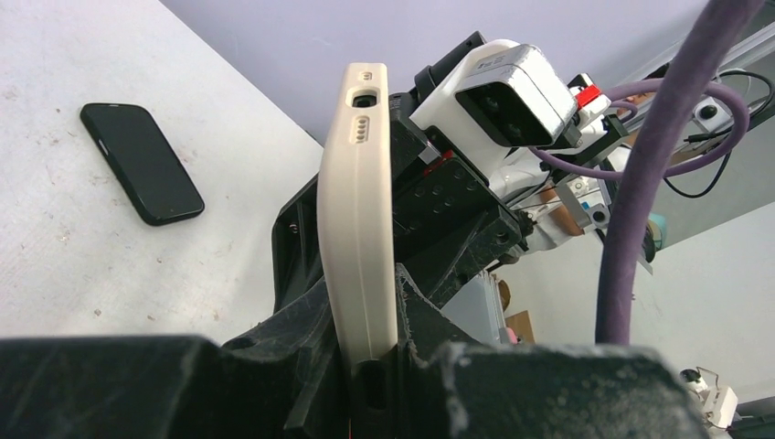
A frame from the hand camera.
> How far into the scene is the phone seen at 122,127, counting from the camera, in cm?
43.4 centimetres
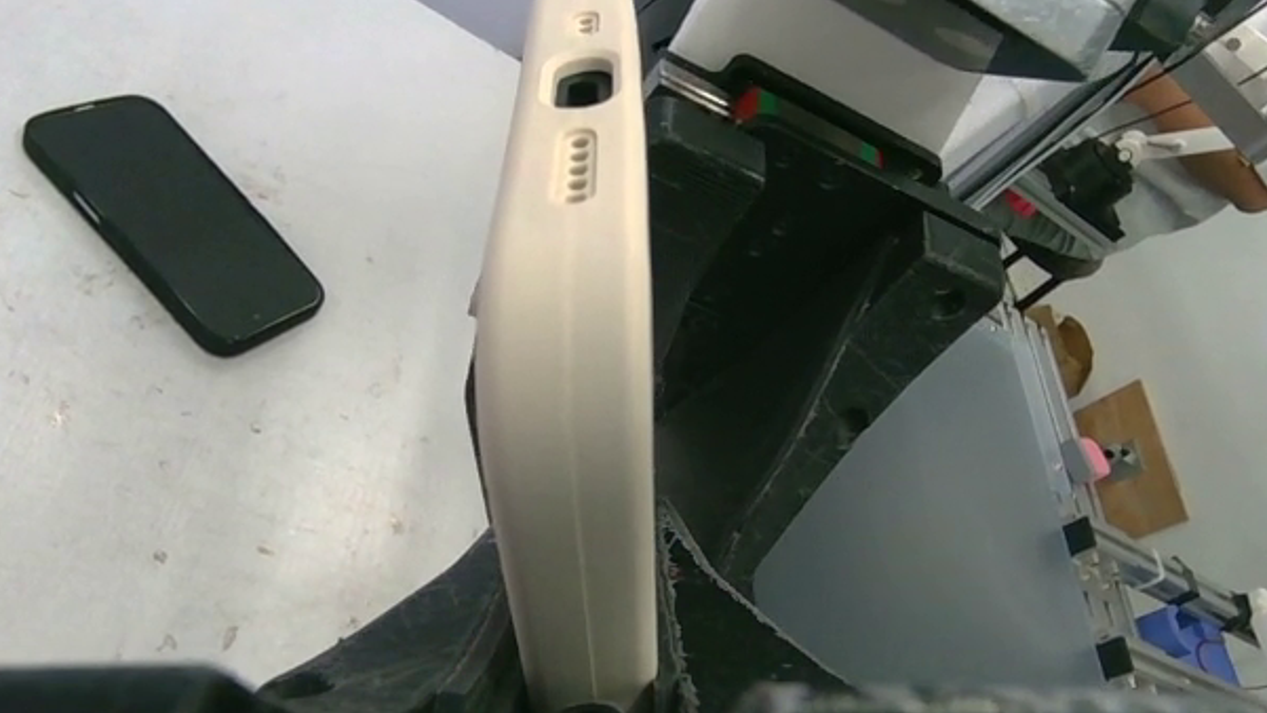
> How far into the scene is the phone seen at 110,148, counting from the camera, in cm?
45.4 centimetres
